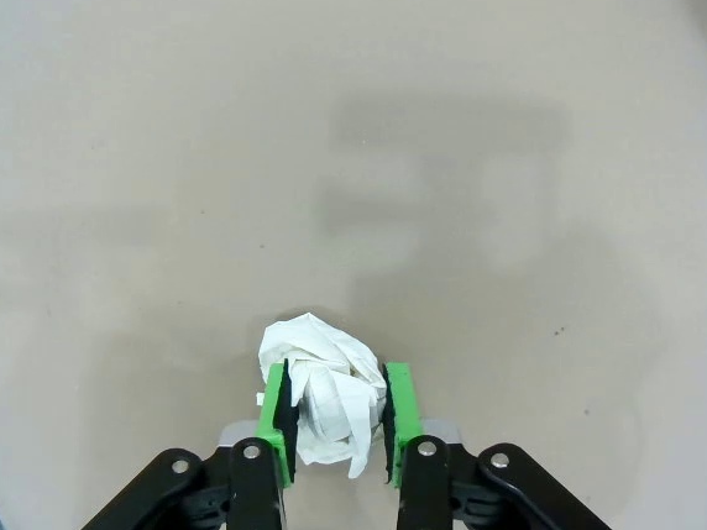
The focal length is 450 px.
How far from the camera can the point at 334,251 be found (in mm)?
154

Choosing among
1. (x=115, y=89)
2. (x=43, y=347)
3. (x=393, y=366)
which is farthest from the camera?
(x=43, y=347)

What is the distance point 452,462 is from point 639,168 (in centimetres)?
11.8

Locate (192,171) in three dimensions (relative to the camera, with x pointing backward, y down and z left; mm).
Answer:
(-157, -35, 60)

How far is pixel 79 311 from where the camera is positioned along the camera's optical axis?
173 mm

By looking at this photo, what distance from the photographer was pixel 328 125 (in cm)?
14.8

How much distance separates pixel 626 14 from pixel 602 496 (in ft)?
0.637

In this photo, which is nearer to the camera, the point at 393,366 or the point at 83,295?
the point at 393,366

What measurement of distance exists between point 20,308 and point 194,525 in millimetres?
161

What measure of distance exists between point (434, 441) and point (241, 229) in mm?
99

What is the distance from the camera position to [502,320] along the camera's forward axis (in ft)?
0.491

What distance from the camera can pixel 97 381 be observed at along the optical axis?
0.177m

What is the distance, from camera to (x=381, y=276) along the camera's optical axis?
15.3cm

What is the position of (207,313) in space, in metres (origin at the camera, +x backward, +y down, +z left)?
(-0.164, 0.018, 0.056)

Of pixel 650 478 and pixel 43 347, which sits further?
pixel 43 347

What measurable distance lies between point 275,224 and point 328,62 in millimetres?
60

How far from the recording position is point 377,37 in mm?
141

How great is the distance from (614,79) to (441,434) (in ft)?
0.433

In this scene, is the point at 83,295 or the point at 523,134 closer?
the point at 523,134

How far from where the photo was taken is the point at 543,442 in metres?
0.154

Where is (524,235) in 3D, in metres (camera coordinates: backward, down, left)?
(-0.144, -0.010, -0.058)

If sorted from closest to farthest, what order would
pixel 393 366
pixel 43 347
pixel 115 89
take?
1. pixel 393 366
2. pixel 115 89
3. pixel 43 347

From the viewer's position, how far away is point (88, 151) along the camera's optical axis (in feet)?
0.530
